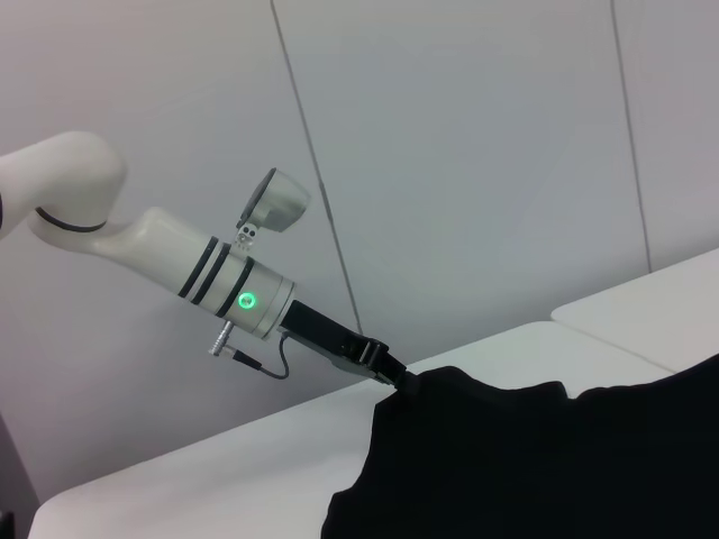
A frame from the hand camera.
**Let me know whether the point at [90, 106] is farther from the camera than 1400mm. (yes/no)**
no

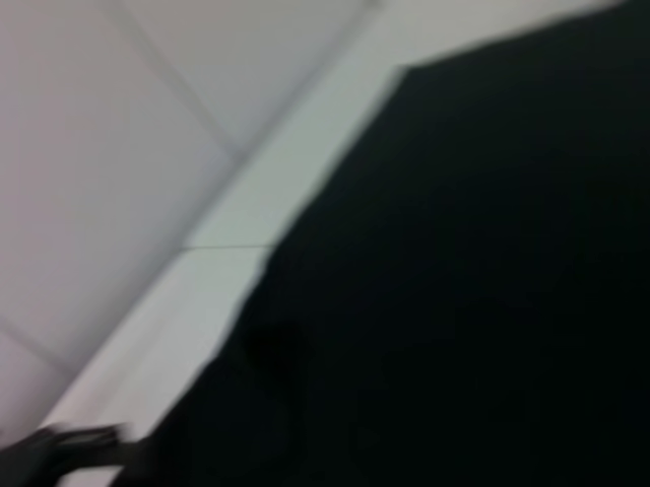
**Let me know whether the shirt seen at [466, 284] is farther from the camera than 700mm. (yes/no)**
no

